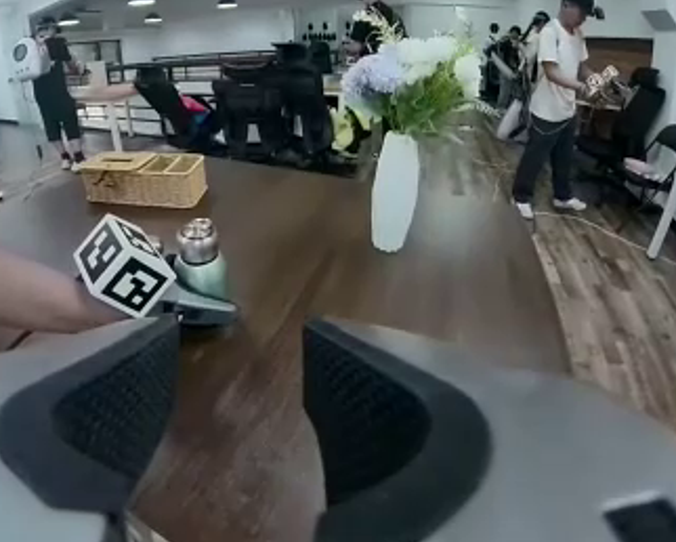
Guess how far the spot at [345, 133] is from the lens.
81.3in.
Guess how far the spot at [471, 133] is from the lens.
162.0in.
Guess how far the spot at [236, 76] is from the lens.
66.2in.
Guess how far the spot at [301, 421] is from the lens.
14.0in.
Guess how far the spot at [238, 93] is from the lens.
71.2in.
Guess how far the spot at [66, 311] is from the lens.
10.4in.
